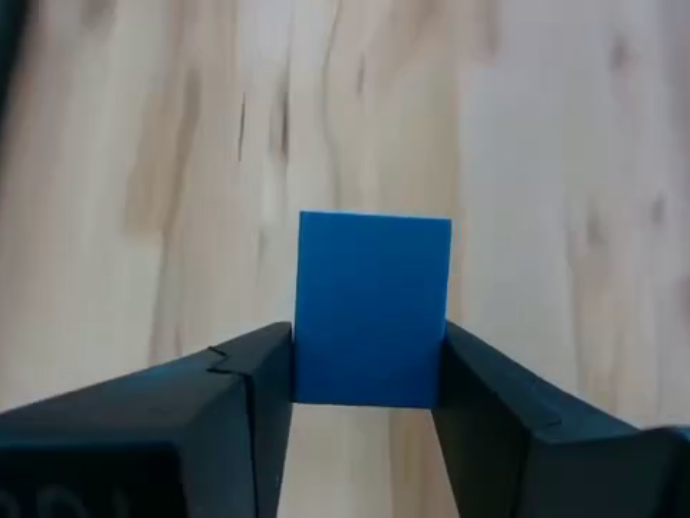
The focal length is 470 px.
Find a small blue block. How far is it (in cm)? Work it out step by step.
Pixel: (374, 258)
Edge pixels: (366, 404), (376, 214)
Apparent size = √((376 − 366)² + (404 − 214)²) = 190 px
Actual size ≈ 4.0 cm
Distance = focal length × actual size / apparent size = 470 × 4.0 / 190 = 9.9 cm
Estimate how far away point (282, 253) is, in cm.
20.5
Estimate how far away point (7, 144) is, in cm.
23.4
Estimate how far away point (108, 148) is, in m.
0.228
